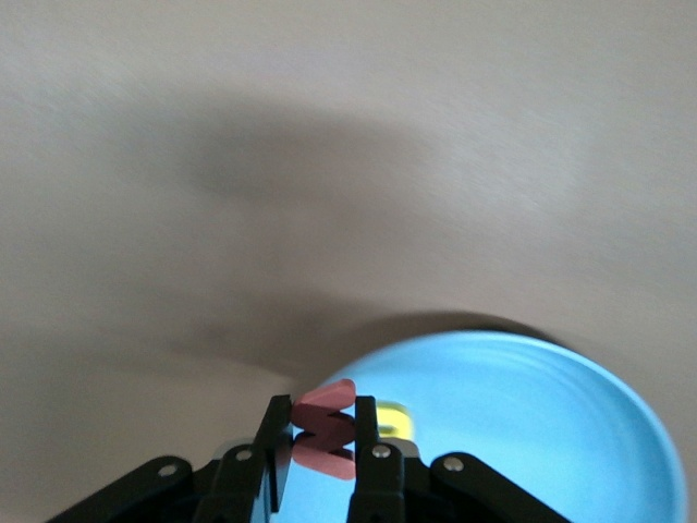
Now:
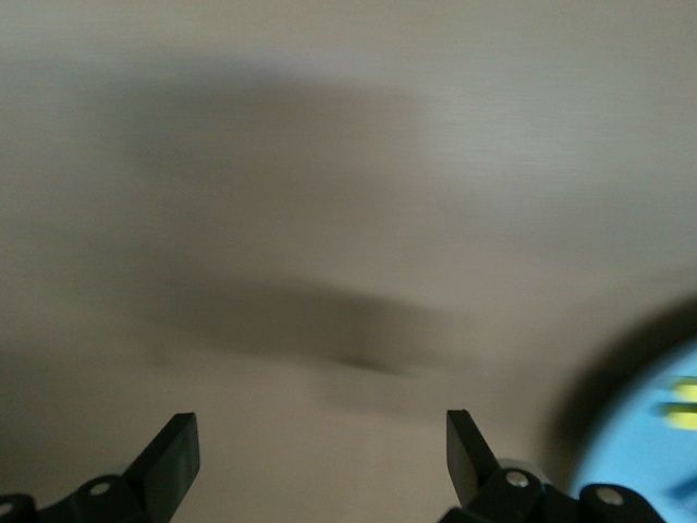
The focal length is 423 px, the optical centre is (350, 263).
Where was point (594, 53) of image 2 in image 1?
[239, 121]
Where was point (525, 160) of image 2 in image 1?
[200, 209]
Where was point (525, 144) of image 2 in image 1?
[198, 195]
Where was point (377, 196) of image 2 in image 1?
[85, 239]
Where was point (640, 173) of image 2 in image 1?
[301, 220]
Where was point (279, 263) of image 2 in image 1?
[14, 294]
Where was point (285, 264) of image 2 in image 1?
[20, 295]
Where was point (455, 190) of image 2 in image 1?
[148, 234]
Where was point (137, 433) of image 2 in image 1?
out of view
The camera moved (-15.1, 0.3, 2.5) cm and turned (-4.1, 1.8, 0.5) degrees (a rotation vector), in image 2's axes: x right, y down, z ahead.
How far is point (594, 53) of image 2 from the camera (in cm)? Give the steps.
In image 1: (239, 121)
Lens distortion: small
Without the rotation = (239, 121) rotated by (4.1, -1.8, -0.5) degrees = (220, 86)
Shift in x = 220 - 594 = -374 px
Pixels from centre = 220 - 350 = -130 px
Depth = (focal length × move right - pixels from centre × move ahead) / shift = (423 × (-15.1) - (-130) × 2.5) / (-374) = (-6387.3 - (-325)) / (-374) = -6062.3 / (-374) = 16.2 cm
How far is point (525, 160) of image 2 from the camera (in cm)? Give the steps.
In image 1: (200, 209)
Lens distortion: small
Without the rotation = (200, 209) rotated by (4.1, -1.8, -0.5) degrees = (182, 178)
Shift in x = 182 - 525 = -343 px
Pixels from centre = 182 - 350 = -168 px
Depth = (focal length × move right - pixels from centre × move ahead) / shift = (423 × (-15.1) - (-168) × 2.5) / (-343) = (-6387.3 - (-420)) / (-343) = -5967.3 / (-343) = 17.4 cm
